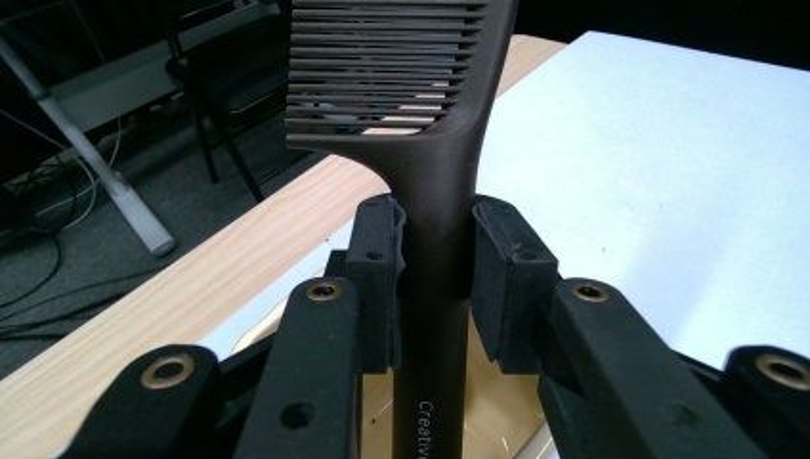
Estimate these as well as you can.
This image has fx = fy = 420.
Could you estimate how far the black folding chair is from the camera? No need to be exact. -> 98 cm
